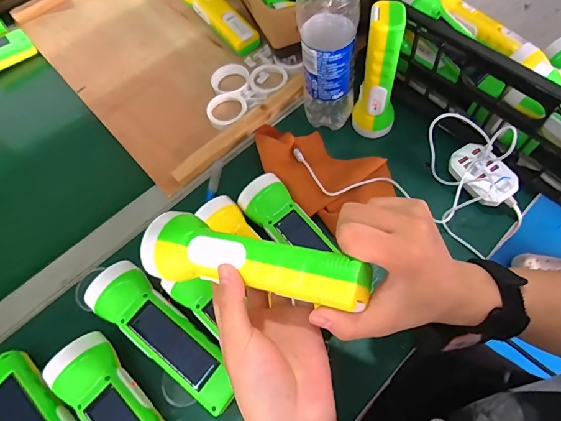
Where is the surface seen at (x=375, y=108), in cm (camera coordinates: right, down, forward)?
(11.3, -12.1, 42.3)

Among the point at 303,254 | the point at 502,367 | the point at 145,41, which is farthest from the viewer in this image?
the point at 145,41

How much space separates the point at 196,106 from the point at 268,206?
8.42 inches

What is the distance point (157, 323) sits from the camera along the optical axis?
0.377 metres

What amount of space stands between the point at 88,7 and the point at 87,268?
482 mm

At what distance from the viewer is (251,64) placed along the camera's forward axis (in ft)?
1.774

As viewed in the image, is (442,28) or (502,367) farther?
(502,367)

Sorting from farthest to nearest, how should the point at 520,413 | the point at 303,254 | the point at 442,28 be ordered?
the point at 442,28 → the point at 520,413 → the point at 303,254

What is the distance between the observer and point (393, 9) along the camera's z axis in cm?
32.9

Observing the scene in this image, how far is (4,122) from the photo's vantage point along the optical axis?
666 mm

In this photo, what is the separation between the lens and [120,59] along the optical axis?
1.868 ft

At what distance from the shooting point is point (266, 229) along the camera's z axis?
1.332 feet

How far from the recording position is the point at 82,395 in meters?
0.357

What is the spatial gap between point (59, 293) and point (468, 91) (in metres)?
0.504

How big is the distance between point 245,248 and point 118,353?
21.9 centimetres

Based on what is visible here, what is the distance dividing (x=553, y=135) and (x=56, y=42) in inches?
28.72

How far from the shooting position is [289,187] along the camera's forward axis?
1.400ft

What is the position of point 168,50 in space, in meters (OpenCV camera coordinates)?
(-0.171, -0.248, 0.571)

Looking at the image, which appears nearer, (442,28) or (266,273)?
(266,273)

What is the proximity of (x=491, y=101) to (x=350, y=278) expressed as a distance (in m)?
0.295

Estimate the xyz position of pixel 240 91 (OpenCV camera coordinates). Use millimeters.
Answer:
(-55, -168, 514)

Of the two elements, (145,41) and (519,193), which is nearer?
(519,193)

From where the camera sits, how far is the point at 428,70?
16.68 inches
